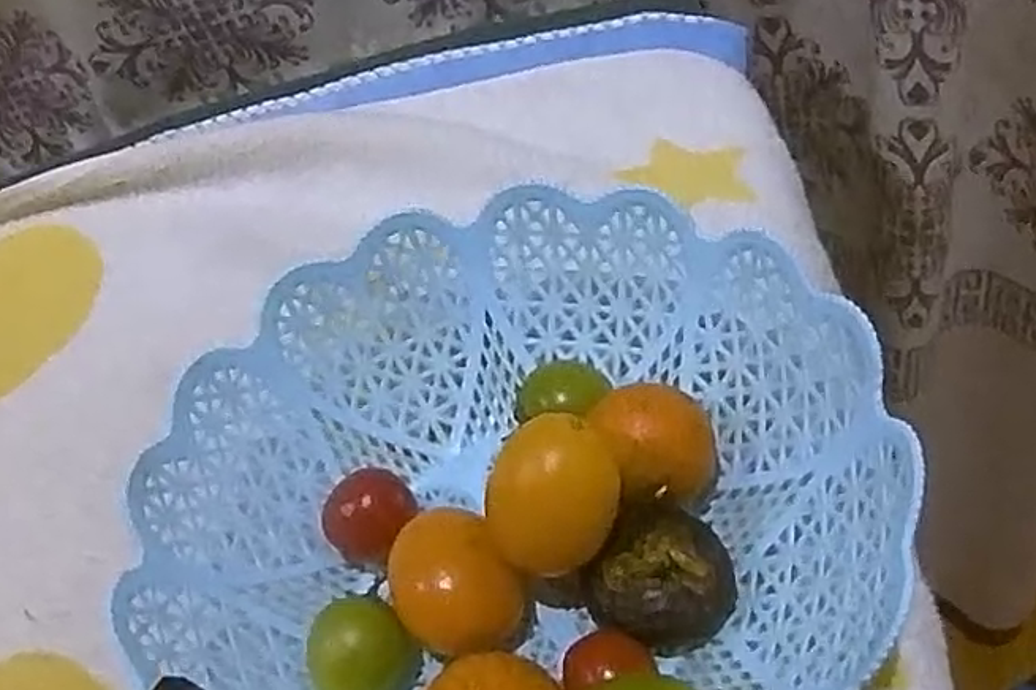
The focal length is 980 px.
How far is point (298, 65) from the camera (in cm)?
52.0
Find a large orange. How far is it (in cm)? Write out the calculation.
Position in the image: (456, 597)
Edges: (400, 618), (502, 555)
Span in the image = sqrt((502 - 400)^2 + (618 - 555)^2) = 120 px
Actual span ≈ 3.2 cm
Depth = focal length * actual span / span in the image = 980 * 3.2 / 120 = 26.1 cm
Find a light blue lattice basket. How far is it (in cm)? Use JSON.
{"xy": [394, 355], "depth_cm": 31.3}
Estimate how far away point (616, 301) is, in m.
0.307
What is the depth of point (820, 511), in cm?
25.4
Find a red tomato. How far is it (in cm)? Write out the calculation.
Position in the image: (369, 504)
Edges: (340, 552), (392, 473)
Span in the image = sqrt((392 - 340)^2 + (552 - 473)^2) = 95 px
Actual span ≈ 2.9 cm
Depth = focal length * actual span / span in the image = 980 * 2.9 / 95 = 29.9 cm
